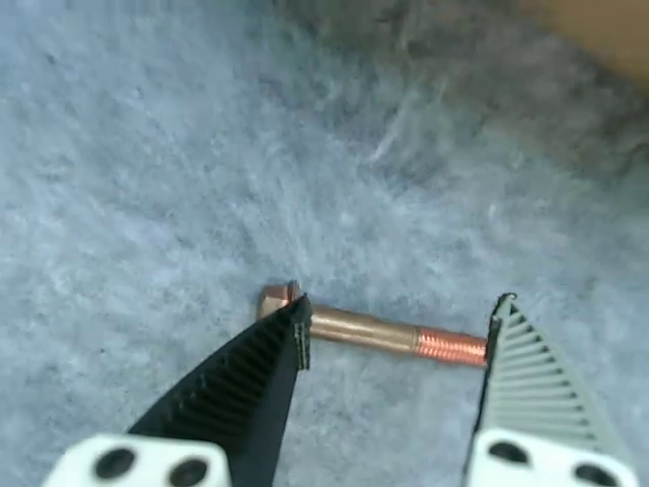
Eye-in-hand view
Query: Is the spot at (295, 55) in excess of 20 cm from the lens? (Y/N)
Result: N
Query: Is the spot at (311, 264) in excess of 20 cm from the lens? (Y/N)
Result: N
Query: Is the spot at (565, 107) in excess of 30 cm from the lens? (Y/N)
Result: N
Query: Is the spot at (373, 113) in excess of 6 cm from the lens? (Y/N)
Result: Y
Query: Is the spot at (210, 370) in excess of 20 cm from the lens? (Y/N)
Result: N
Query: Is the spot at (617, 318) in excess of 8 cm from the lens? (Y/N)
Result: Y
